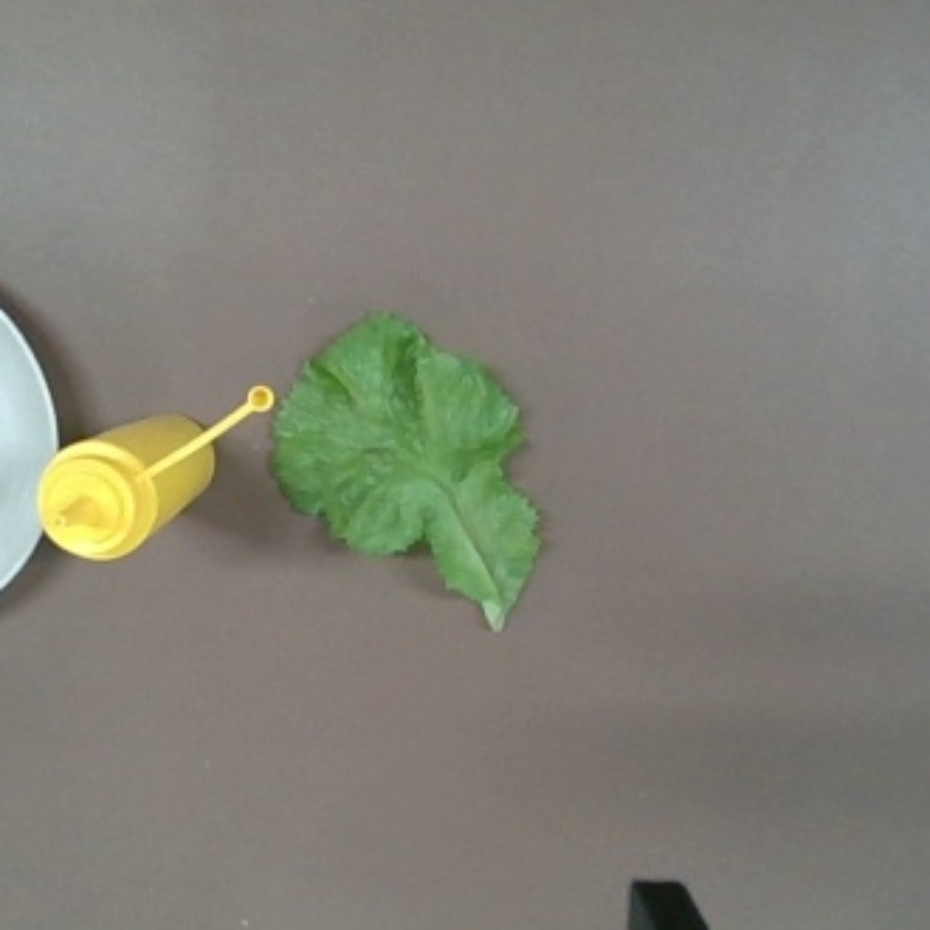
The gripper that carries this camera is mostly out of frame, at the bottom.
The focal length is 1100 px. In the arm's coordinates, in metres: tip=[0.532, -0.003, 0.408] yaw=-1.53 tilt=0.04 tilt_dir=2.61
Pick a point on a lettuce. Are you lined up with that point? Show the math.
Lettuce: at (410, 463)
Going straight down, the gripper lands at: (378, 513)
Offset right in the image ≈ 0.017 m
Offset up in the image ≈ 0.023 m
Image right, in the arm's axes = (cos(yaw), sin(yaw)) = (cos(-1.53), sin(-1.53)) = (0.041, -0.999)
Image up, in the arm's axes = (-sin(yaw), cos(yaw)) = (0.999, 0.041)
Move = offset right × image right + offset up × image up = 0.017 × (0.041, -0.999) + 0.023 × (0.999, 0.041) = (0.024, -0.016) m
Goal = tip + move = (0.532, -0.003) + (0.024, -0.016) = (0.556, -0.019) m
Distance to move = √(0.024² + (-0.016)²) = 0.029 m
Lined up (within 0.02 m)? 0.029 ≥ 0.02, so no
